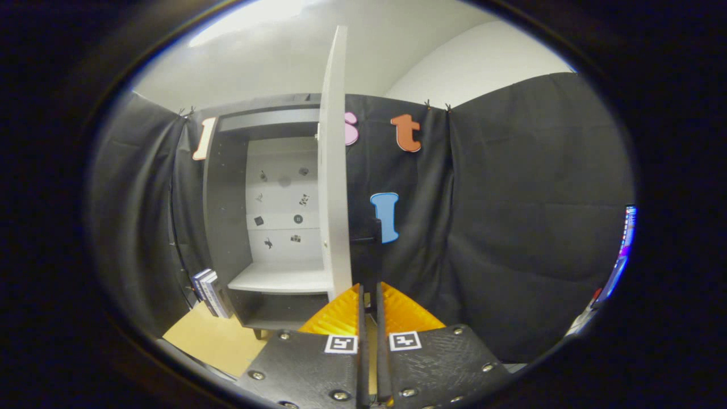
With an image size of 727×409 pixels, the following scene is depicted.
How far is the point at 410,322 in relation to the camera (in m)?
0.08

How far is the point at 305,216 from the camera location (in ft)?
1.15

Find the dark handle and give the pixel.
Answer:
[372,238]

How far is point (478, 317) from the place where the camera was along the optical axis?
38.7 cm

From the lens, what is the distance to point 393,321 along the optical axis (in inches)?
3.42

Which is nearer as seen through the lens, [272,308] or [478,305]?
[272,308]

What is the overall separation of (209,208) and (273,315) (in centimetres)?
24.7

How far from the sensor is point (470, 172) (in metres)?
0.46

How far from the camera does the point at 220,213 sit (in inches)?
8.81

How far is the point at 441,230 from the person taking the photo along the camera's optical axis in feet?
1.72

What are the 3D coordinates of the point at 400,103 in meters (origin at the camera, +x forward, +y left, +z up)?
(0.459, -0.096, 0.371)

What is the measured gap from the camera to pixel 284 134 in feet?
0.94

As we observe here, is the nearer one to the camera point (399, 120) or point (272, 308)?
point (272, 308)

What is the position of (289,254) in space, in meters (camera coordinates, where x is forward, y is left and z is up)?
(0.340, 0.156, -0.098)

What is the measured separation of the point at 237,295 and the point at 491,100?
0.78m

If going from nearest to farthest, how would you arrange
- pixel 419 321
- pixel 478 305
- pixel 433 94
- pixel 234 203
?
pixel 419 321, pixel 234 203, pixel 478 305, pixel 433 94

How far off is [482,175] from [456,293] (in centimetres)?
41.0

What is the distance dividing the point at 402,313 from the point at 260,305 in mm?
346
